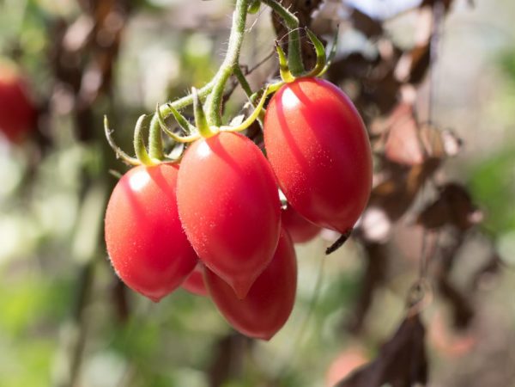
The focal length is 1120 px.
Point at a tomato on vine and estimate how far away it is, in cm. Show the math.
Location: (230, 207)
Edges: (215, 135), (245, 293)
Size in the image = sqrt((245 - 215)^2 + (293 - 135)^2) = 161 px
Actual size ≈ 4.9 cm
Depth = focal length * actual size / size in the image = 1120 * 4.9 / 161 = 34.1 cm
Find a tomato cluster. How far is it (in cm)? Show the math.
Location: (242, 206)
Edges: (126, 284), (363, 126)
Size in the image = sqrt((363 - 126)^2 + (284 - 126)^2) = 285 px
Actual size ≈ 8.7 cm
Depth = focal length * actual size / size in the image = 1120 * 8.7 / 285 = 34.2 cm
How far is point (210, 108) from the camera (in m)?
0.35
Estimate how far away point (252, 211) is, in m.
0.34
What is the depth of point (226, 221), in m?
0.34
